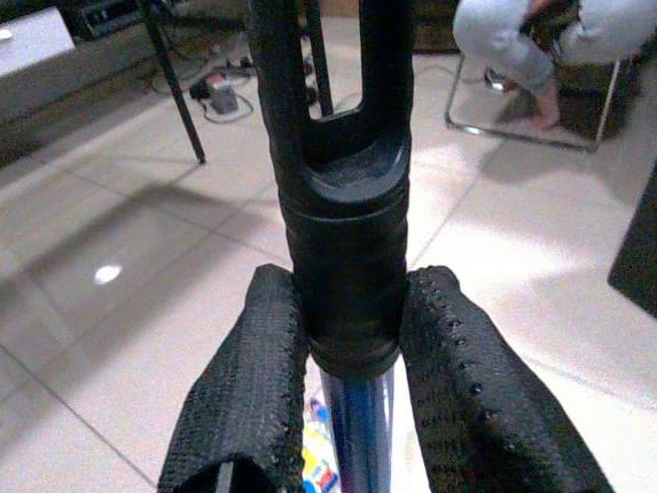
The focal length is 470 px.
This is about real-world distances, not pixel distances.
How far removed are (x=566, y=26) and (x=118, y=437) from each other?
1298 mm

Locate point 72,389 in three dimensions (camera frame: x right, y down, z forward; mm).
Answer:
(-505, 282, 896)

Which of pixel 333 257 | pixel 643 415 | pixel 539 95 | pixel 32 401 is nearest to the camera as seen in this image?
pixel 333 257

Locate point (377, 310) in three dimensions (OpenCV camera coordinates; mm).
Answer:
(10, 12, 90)

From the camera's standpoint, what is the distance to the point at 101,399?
870mm

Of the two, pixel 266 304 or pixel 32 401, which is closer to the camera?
pixel 266 304

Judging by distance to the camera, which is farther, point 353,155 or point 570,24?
point 570,24

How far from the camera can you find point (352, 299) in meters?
0.09

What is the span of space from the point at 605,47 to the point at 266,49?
1151 mm

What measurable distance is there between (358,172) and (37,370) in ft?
3.58

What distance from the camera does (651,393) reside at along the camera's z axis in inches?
29.28

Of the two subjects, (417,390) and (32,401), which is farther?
(32,401)

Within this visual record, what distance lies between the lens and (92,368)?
0.93 meters

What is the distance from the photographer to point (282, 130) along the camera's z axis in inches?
2.75

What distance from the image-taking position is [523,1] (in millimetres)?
1071

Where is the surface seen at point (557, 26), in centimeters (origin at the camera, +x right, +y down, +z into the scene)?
(55.0, -52.7, 111.2)

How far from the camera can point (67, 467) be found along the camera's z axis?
2.577 feet

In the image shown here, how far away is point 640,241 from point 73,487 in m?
1.06

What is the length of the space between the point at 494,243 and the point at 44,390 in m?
0.99

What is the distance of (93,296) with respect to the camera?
108.2cm

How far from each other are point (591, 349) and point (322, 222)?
89.1cm

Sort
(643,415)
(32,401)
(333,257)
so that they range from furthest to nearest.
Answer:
(32,401) → (643,415) → (333,257)

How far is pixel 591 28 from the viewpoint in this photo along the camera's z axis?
974 millimetres
